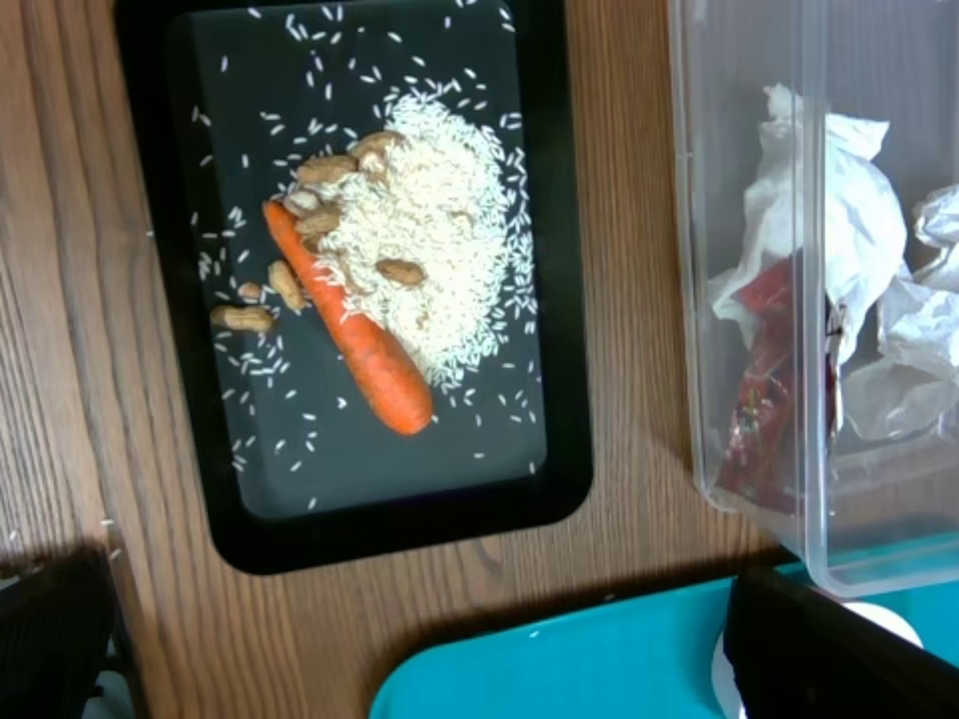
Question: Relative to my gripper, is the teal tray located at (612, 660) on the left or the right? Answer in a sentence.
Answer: With respect to the fingers, the teal tray located at (612, 660) is located on the right.

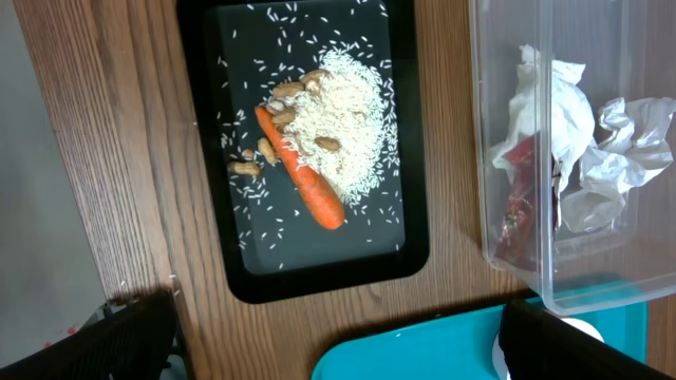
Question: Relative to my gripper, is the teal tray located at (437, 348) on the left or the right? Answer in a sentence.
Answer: With respect to the fingers, the teal tray located at (437, 348) is located on the right.

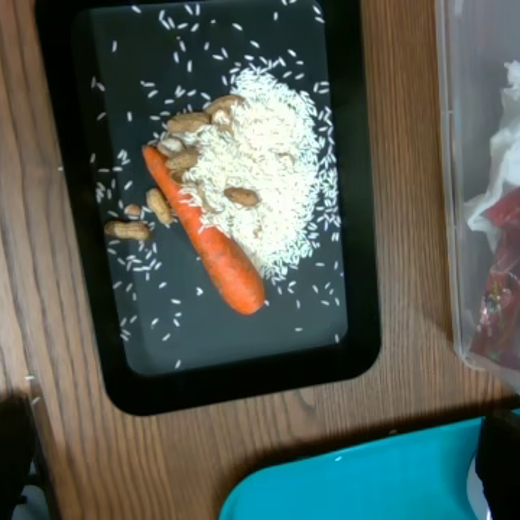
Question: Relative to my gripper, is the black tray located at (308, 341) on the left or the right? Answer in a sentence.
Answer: With respect to the fingers, the black tray located at (308, 341) is located on the right.

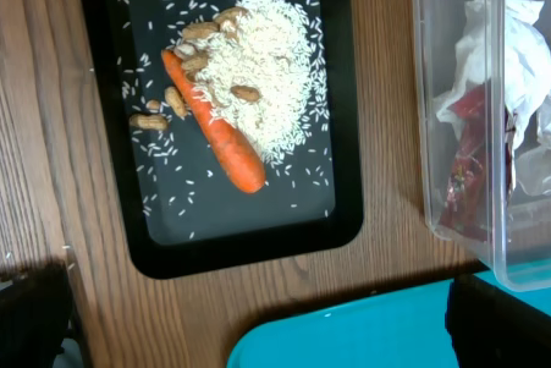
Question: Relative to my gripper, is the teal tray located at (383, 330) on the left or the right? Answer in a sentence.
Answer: With respect to the fingers, the teal tray located at (383, 330) is located on the right.

